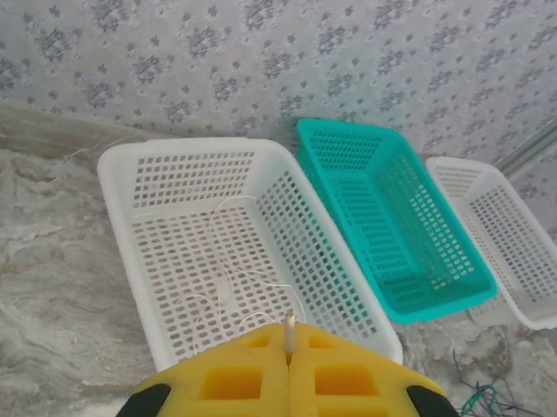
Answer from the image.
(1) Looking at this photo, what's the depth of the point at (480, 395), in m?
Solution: 0.583
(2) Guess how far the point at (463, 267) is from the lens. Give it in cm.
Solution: 62.6
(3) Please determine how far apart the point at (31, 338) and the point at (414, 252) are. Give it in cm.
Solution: 59.1
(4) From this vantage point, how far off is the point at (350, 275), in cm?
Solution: 47.4
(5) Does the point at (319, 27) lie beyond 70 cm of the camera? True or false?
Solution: false
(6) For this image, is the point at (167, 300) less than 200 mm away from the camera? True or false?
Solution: false
